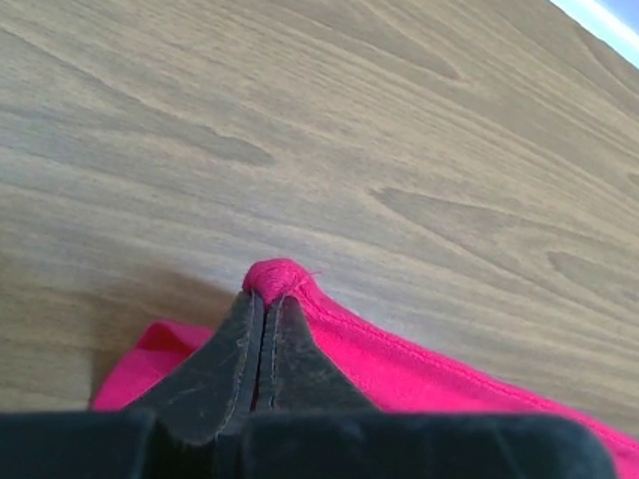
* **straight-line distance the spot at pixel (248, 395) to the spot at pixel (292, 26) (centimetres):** 19.5
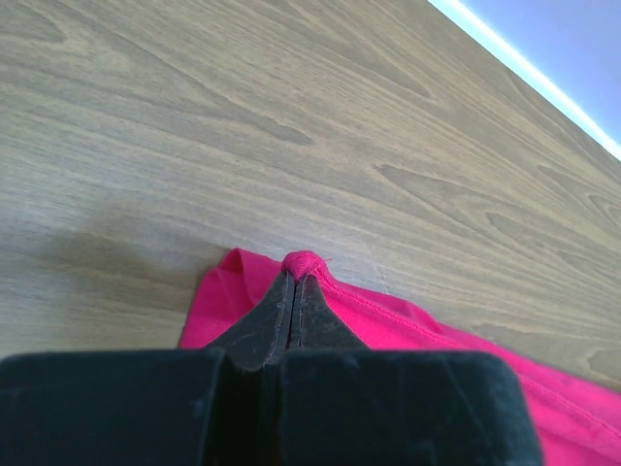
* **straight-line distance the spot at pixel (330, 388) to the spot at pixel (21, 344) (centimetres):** 18.6
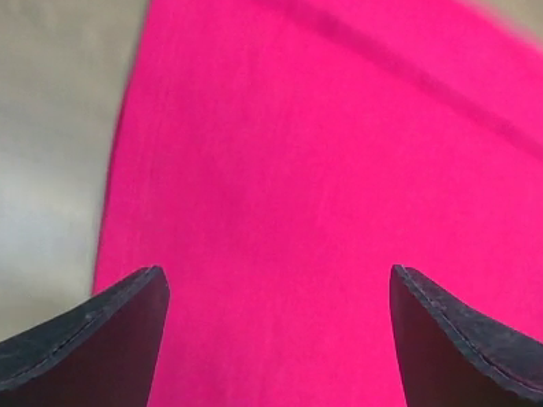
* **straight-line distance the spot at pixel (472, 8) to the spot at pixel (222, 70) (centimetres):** 24.1
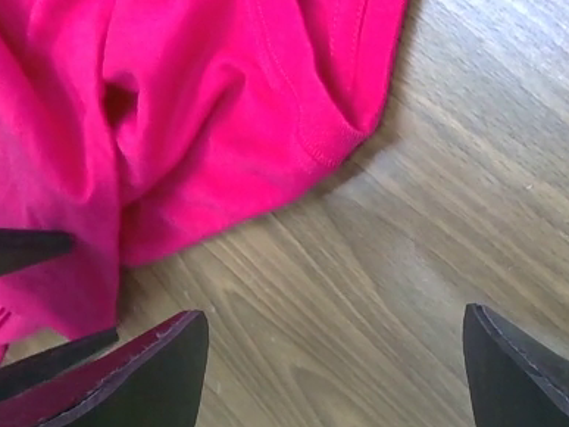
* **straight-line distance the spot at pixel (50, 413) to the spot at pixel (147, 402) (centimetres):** 2.6
